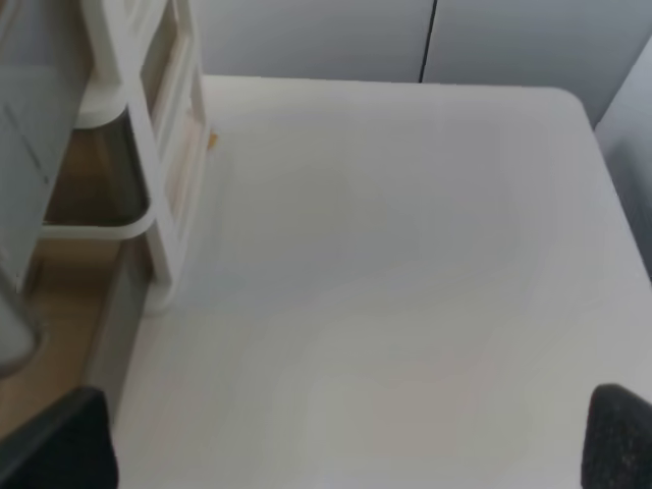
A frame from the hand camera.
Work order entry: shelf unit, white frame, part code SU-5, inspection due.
In this image, is the point seen at (153, 153) over 60cm away from the camera? No.
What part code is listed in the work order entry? The part code listed is SU-5.
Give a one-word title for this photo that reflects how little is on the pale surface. Empty
Measure how far the point at (13, 95) and the point seen at (153, 153) are from each other. Measure in cm. Roughly 14cm in a straight line.
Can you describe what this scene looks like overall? A mostly bare, pale surface with rounded corners fills the middle of the view, with grey panels behind it. On the left stands a white frame with openings and brownish areas inside, next to a grey object. Dark gripper fingertips show at the lower left and lower right edges.
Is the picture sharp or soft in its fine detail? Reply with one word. Soft
